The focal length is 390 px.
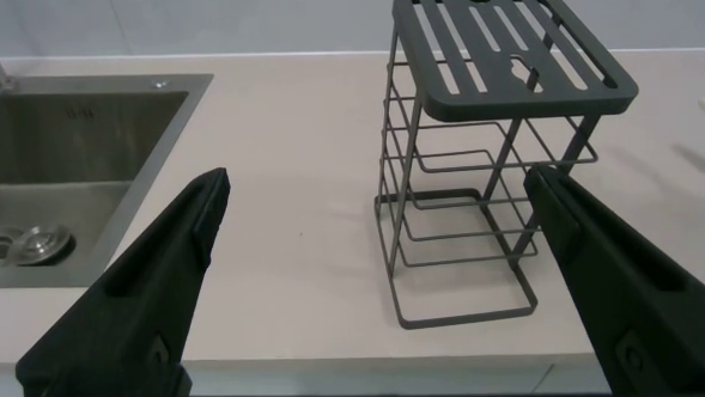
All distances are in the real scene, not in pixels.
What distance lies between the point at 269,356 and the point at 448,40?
0.849 feet

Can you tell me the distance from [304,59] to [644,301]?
70.6 centimetres

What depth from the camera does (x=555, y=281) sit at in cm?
35.5

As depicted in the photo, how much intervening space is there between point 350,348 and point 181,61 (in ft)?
2.02

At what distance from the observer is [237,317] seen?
1.079ft

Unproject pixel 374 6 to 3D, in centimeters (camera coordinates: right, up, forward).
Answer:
(3.7, 33.6, 69.0)

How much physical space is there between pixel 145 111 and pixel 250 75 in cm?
17.7

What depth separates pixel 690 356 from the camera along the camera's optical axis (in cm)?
6.6

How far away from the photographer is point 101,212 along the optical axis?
2.123ft

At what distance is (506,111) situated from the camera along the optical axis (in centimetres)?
19.6

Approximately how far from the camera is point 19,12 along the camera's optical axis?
666mm

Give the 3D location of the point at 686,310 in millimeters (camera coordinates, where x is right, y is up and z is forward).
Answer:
(63, -21, 74)

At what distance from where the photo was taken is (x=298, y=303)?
0.34 m

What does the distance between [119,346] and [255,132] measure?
48.9cm

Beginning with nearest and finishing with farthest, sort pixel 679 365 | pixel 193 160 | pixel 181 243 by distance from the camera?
pixel 679 365
pixel 181 243
pixel 193 160

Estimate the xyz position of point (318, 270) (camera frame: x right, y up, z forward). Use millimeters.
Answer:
(-31, -68, 365)

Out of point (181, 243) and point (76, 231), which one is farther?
point (76, 231)

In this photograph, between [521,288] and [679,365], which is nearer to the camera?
[679,365]

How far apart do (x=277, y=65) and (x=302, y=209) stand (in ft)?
1.22

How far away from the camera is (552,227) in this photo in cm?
11.5

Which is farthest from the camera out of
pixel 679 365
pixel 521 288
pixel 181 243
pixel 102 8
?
pixel 102 8

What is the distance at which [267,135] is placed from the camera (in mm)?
527

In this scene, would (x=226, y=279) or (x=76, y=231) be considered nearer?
(x=226, y=279)
